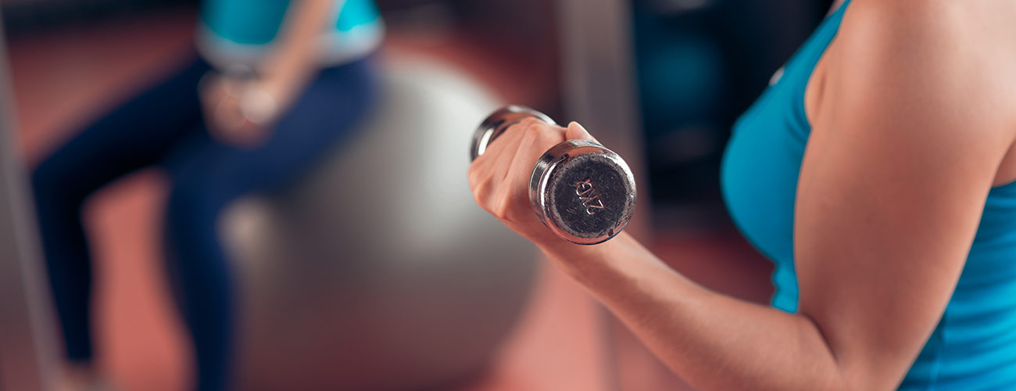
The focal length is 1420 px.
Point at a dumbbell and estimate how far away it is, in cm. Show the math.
Location: (571, 181)
Edge pixels: (488, 118), (626, 224)
Apparent span = sqrt((626 - 488)^2 + (224 - 118)^2) = 174 px
Physical span ≈ 11.5 cm
Distance from the camera = focal length * physical span / apparent span = 1420 * 11.5 / 174 = 93.9 cm
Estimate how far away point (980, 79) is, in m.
1.034
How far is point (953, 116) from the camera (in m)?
1.035
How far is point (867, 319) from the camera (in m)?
1.096
